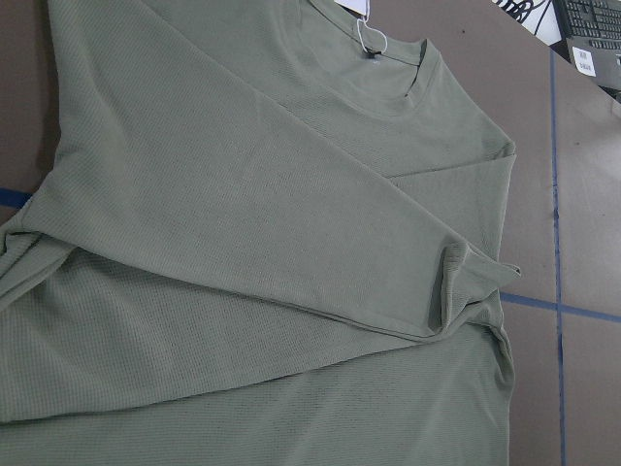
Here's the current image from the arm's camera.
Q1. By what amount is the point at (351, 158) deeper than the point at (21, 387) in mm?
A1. about 172mm

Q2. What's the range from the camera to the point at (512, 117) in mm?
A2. about 610mm

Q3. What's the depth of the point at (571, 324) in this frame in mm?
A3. about 627mm

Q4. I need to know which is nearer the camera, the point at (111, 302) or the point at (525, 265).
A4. the point at (111, 302)

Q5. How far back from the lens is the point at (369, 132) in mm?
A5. about 447mm

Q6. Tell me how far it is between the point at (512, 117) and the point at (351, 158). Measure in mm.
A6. about 310mm

